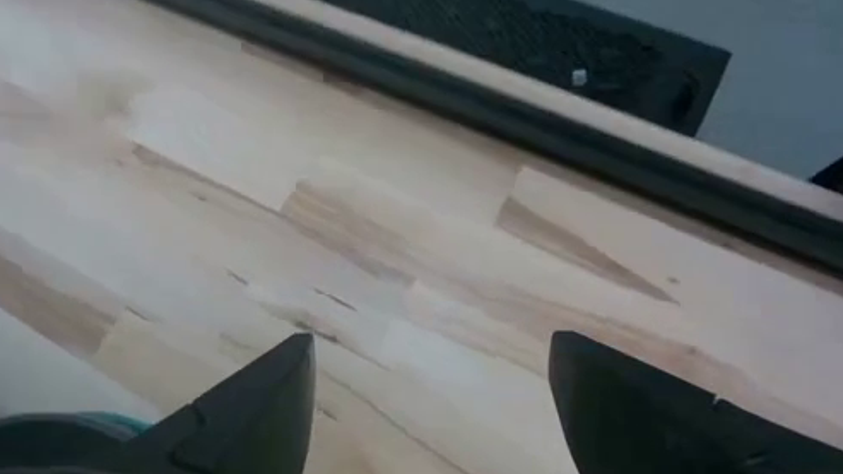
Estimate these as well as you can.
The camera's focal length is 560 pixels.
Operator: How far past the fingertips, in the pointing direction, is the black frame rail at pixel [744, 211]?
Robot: 18.2 cm
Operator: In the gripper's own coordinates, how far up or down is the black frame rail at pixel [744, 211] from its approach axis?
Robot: down by 2.3 cm
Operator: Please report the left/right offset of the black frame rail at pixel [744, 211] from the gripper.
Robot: right by 18.0 cm
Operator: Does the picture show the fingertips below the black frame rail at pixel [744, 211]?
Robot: yes
